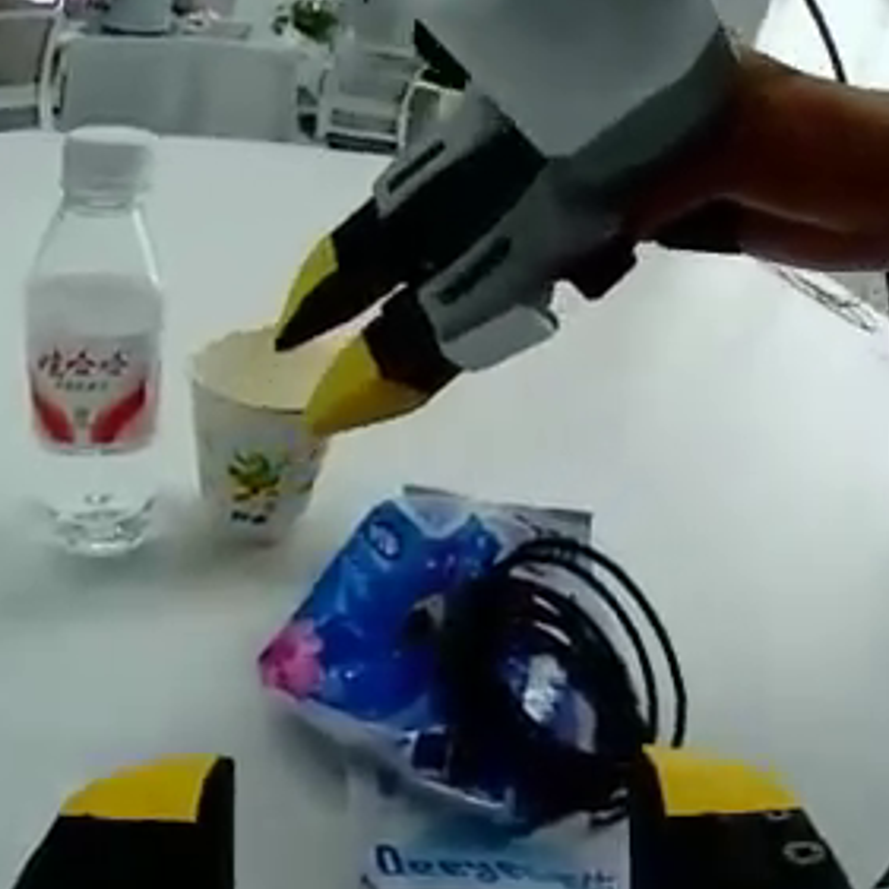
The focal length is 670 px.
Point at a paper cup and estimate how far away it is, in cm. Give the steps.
Location: (248, 393)
Opposite edges: (242, 535), (267, 330)
Apparent size = √((267 - 242)² + (535 - 330)²) = 207 px
Real size ≈ 9.3 cm
Depth = focal length · real size / apparent size = 670 · 9.3 / 207 = 30.1 cm
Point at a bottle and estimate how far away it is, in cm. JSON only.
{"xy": [93, 286], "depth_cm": 19.7}
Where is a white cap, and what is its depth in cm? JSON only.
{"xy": [109, 159], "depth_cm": 18.0}
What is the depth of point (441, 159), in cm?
20.5
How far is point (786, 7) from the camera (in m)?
2.171
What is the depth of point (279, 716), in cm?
23.6
